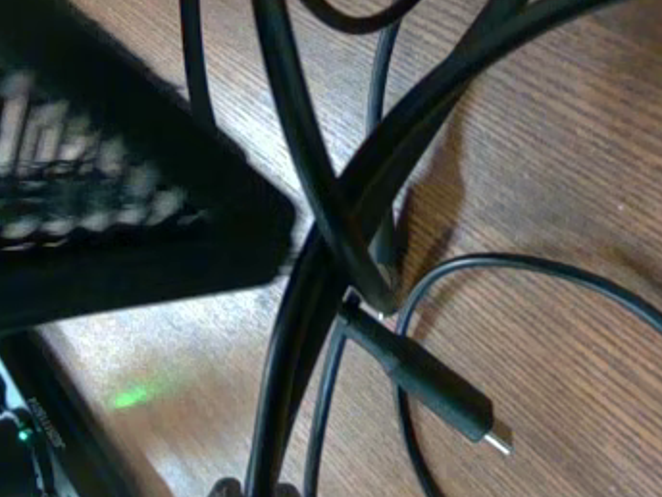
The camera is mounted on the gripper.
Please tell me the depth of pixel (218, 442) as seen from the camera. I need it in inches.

~11.1 inches

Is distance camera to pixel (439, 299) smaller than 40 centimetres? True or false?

true

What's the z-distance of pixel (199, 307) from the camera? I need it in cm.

~27.4 centimetres

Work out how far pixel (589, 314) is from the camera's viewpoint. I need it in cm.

~15.8 centimetres

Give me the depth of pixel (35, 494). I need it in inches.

~14.1 inches

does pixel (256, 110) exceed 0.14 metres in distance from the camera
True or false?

true

